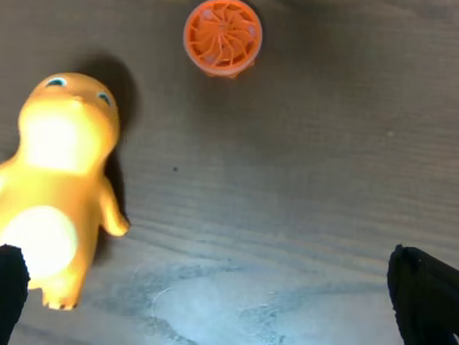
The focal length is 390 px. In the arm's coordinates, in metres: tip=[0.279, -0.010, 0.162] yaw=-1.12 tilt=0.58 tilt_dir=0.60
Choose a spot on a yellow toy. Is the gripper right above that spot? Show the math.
Yellow toy: pixel (57, 177)
Spot straight below the gripper: (224, 209)
Gap right in the image ≈ -0.096 m
Gap up in the image ≈ 0.021 m
Image right, in the arm's axes = (cos(yaw), sin(yaw)) = (cos(-1.12), sin(-1.12)) = (0.436, -0.900)
Image up, in the arm's axes = (-sin(yaw), cos(yaw)) = (0.900, 0.436)
Move = gap right * image right + gap up * image up = -0.096 * (0.436, -0.900) + 0.021 * (0.900, 0.436) = (-0.023, 0.096) m
Goal = tip + move = (0.279, -0.010) + (-0.023, 0.096) = (0.256, 0.086) m
Distance to move = sqrt((-0.023)^2 + 0.096^2) = 0.099 m
Lined up (within 0.02 m)? 0.099 >= 0.02, so no
